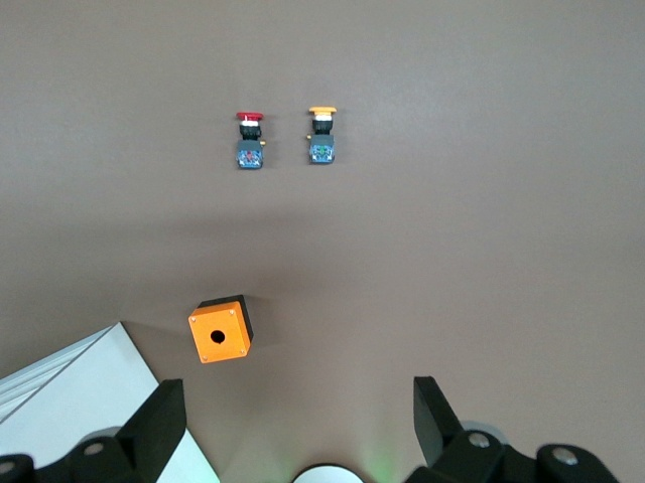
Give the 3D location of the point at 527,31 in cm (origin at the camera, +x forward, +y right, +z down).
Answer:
(54.0, 28.4, -29.6)

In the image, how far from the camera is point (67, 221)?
0.601 m

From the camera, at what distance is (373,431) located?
2.258 feet

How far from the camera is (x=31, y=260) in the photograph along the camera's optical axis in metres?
0.613

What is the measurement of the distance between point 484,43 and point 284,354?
562mm

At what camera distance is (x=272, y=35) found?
542 millimetres

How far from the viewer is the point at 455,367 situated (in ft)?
2.164

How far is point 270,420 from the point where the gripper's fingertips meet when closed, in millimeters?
583

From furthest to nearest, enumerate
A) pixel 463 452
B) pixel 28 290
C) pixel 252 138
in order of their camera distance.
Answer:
1. pixel 28 290
2. pixel 252 138
3. pixel 463 452

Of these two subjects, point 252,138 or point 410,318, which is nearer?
point 252,138

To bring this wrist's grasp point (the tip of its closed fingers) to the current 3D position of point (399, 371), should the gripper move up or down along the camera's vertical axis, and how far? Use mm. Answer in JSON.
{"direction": "down", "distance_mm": 159}

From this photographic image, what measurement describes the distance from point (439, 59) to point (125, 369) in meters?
0.655

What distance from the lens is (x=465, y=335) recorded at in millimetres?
646

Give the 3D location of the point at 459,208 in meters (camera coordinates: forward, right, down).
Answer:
(0.598, 0.206, -0.053)

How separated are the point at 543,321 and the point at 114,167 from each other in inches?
28.49

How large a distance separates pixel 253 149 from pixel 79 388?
15.31 inches

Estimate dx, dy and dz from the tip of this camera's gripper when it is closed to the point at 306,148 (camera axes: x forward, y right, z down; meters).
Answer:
(0.415, -0.016, -0.201)

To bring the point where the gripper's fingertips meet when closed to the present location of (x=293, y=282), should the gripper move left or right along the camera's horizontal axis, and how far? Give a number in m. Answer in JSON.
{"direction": "left", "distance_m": 0.039}

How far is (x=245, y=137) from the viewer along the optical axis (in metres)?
0.555

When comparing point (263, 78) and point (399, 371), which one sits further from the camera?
point (399, 371)

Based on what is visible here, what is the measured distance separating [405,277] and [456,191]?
0.154 meters

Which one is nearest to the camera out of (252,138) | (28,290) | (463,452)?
(463,452)

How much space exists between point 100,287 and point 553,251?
72.7cm

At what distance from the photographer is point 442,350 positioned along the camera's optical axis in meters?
0.652

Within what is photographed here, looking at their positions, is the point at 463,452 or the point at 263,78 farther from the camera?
the point at 263,78

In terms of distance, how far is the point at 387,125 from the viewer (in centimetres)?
57.0

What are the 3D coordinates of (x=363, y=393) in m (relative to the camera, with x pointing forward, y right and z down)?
(0.671, 0.066, 0.261)
